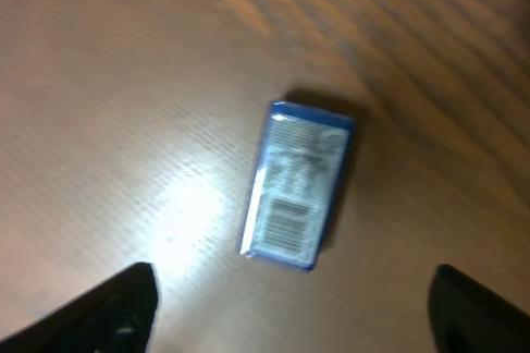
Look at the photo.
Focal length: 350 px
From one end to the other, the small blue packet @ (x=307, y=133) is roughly 8 cm.
